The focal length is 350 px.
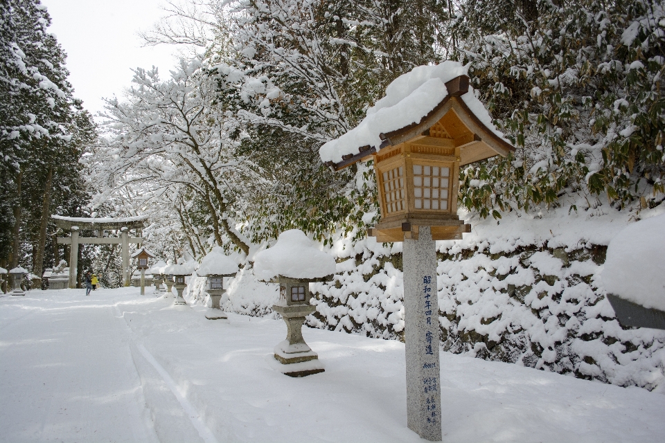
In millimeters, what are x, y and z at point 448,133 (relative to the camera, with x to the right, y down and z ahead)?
(1060, -807, 3238)

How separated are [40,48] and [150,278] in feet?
65.3

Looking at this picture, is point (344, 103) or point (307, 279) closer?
point (307, 279)

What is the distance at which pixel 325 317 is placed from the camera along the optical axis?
7992 mm

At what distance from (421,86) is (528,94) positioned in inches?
138

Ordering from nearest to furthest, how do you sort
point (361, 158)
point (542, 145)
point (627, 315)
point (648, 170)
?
point (627, 315), point (361, 158), point (648, 170), point (542, 145)

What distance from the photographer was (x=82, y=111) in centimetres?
2639

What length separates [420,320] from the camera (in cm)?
296

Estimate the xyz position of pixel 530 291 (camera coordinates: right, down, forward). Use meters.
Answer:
(2.62, 0.93, 4.70)

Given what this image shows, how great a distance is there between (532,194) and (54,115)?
902 inches

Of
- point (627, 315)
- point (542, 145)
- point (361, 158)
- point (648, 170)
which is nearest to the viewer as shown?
point (627, 315)

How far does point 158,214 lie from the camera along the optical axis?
1733 centimetres

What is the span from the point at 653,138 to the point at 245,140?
752 centimetres

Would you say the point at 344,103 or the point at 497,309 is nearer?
the point at 497,309

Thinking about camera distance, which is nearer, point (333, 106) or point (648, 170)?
point (648, 170)

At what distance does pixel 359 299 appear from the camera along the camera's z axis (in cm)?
721

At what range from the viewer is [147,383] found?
4277 millimetres

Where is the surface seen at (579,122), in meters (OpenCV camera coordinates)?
(3.38, -1.36, 4.85)

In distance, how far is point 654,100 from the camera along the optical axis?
12.1ft

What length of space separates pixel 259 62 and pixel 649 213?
284 inches

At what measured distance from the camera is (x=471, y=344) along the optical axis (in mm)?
5172

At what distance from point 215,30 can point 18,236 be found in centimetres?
1882

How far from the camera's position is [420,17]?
6.97 m
